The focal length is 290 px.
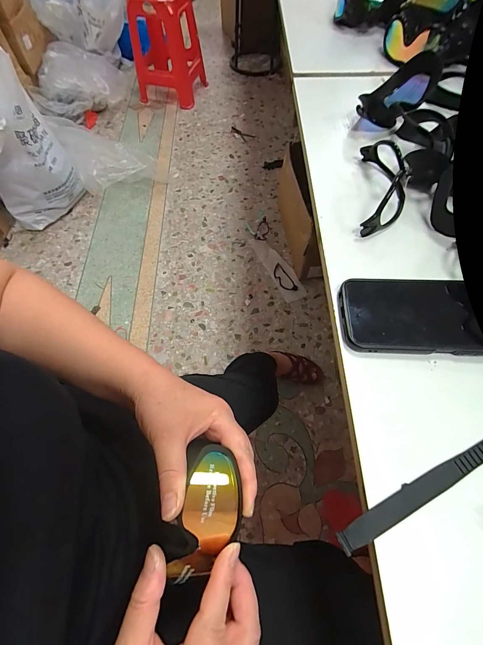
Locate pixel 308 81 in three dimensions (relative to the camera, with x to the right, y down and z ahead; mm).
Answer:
(120, -429, 516)

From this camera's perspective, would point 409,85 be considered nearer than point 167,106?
Yes

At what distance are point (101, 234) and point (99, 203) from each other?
210 mm

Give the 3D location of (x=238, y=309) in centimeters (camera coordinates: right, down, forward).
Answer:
(-1.1, -5.4, 117.3)

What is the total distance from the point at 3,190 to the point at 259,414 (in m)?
1.428

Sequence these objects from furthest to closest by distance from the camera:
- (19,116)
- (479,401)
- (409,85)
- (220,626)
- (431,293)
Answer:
(19,116) > (409,85) > (431,293) > (479,401) > (220,626)

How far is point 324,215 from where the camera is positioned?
359 millimetres

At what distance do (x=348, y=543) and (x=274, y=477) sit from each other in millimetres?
764

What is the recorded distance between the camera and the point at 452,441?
0.242 m

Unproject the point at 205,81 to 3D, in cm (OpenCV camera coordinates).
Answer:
(-23.8, -157.8, 190.2)

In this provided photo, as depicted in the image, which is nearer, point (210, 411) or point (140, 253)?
point (210, 411)

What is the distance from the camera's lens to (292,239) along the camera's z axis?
128.3cm

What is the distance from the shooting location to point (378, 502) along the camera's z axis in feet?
0.727

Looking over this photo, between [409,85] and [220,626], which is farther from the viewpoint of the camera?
[409,85]

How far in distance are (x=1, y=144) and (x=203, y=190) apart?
81.1 centimetres

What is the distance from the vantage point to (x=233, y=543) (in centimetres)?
22.5

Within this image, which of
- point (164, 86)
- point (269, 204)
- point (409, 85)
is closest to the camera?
point (409, 85)

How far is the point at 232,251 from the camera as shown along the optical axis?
131.0cm

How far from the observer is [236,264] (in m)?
1.275

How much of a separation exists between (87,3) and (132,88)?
0.428 meters

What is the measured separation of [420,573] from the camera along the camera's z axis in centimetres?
20.2

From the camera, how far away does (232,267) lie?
1.269 metres

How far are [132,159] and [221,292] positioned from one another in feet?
2.535
